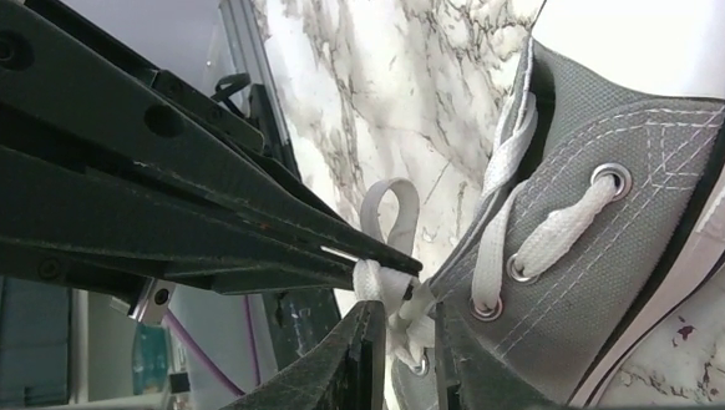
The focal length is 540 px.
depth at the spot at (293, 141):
44.8 cm
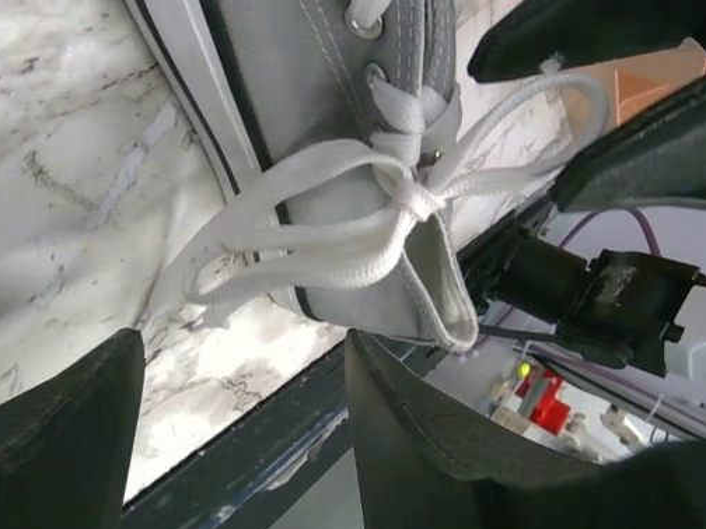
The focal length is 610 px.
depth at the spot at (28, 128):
12.5 cm
